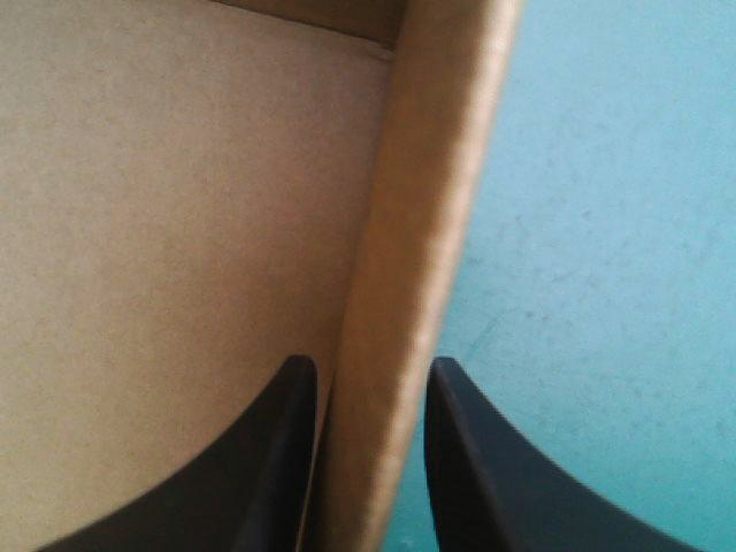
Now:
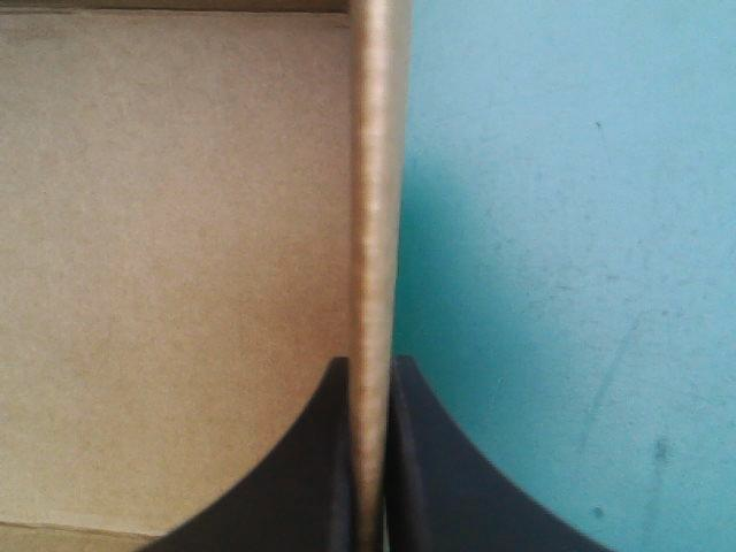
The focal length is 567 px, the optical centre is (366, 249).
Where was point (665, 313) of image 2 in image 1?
[526, 314]
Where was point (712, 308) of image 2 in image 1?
[582, 314]
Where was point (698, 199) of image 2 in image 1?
[598, 169]
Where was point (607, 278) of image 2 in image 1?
[465, 262]
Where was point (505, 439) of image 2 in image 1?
hidden
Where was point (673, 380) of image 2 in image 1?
[519, 398]
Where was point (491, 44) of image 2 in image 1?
out of view
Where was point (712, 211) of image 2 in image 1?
[611, 187]
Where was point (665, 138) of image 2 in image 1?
[576, 74]
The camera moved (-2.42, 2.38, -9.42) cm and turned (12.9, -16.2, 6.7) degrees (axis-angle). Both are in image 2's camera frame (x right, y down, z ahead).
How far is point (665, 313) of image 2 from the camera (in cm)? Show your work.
Same point in image 1: (526, 314)
Lens distortion: small
Without the rotation = (526, 314) rotated by (-12.9, 16.2, -6.7) degrees = (752, 435)
Disparity in y = 435 - 313 = 122 px
Pixels from centre = 435 - 249 = 186 px
Depth = (focal length * move down - pixels from centre * move ahead) / disparity = (567 * 2.38 - 186 * (-9.42)) / 122 = (1349.46 - (-1752.12)) / 122 = 3101.58 / 122 = 25.4 cm
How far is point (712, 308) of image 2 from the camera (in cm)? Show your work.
Same point in image 1: (582, 314)
Lens distortion: small
Without the rotation = (582, 314) rotated by (-12.9, 16.2, -6.7) degrees = (830, 431)
Disparity in y = 431 - 308 = 123 px
Pixels from centre = 431 - 249 = 182 px
Depth = (focal length * move down - pixels from centre * move ahead) / disparity = (567 * 2.38 - 182 * (-9.42)) / 123 = (1349.46 - (-1714.44)) / 123 = 3063.9 / 123 = 24.9 cm
